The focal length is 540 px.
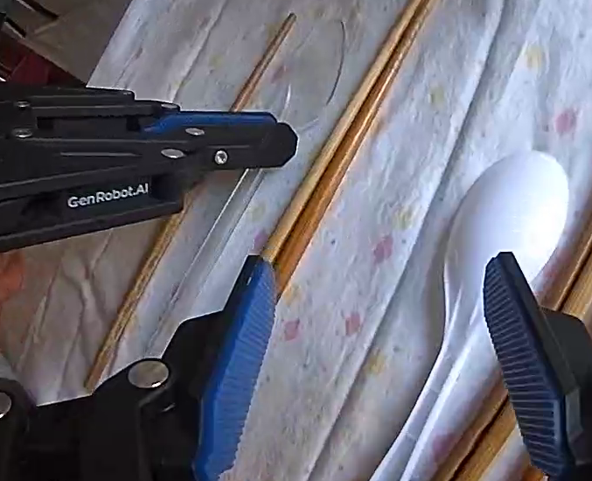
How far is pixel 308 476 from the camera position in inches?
7.44

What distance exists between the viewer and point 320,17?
249mm

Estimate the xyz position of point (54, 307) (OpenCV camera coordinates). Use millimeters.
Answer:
(-154, 48, 320)

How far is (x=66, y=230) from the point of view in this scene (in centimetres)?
14.2

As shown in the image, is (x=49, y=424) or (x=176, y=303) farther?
(x=176, y=303)

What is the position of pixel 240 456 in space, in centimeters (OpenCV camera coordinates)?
(-2.4, 8.9, 20.9)

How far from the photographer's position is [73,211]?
141 mm

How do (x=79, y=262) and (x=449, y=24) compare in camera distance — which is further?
(x=79, y=262)

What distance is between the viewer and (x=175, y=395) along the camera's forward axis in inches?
3.33

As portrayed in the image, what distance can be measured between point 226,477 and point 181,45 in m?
0.244

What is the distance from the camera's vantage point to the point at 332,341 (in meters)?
0.198

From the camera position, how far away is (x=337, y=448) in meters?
0.185

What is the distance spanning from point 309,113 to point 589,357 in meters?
0.177

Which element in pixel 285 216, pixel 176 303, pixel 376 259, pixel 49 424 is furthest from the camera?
pixel 176 303

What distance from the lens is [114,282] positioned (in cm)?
28.7

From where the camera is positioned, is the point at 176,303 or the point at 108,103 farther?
the point at 176,303

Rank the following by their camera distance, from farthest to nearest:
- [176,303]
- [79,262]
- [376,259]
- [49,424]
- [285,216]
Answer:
[79,262] > [176,303] > [285,216] > [376,259] > [49,424]

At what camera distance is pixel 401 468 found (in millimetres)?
169

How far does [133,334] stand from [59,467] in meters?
0.198

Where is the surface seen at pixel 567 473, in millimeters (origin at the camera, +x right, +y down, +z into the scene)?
(37, 36, 67)

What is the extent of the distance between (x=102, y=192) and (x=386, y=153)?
109 millimetres

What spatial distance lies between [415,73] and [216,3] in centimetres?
15.9

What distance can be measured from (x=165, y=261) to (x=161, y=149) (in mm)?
113
